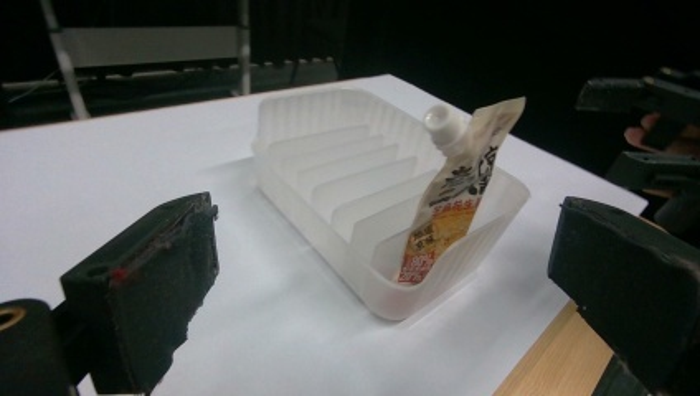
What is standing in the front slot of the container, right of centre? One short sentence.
It is a pouch with a white screw cap and printed Asian characters.
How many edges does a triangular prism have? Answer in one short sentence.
A triangular prism has nine edges.
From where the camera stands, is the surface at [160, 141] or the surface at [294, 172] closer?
the surface at [294, 172]
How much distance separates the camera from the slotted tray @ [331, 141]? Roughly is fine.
about 14 in
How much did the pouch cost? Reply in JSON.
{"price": null, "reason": "The photo doesn't show what the pouch cost."}
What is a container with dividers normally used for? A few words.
Keeping small items sorted and upright.
